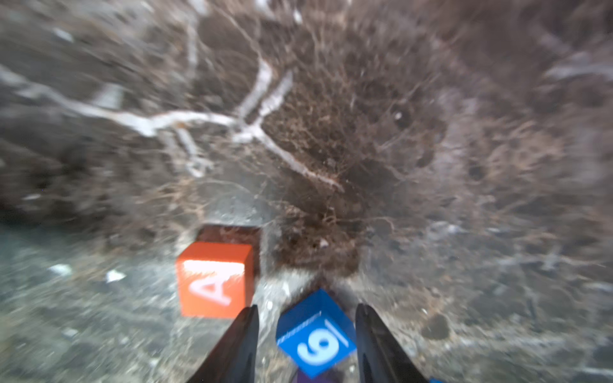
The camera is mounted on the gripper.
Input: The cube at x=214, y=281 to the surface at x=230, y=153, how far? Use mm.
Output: about 53 millimetres
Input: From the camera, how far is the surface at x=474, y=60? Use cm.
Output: about 8.4 centimetres
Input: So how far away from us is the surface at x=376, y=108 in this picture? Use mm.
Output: about 89 millimetres
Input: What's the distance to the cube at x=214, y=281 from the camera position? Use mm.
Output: about 95 millimetres
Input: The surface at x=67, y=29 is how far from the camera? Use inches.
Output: about 3.3 inches
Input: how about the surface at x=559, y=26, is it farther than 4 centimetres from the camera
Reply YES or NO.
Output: YES
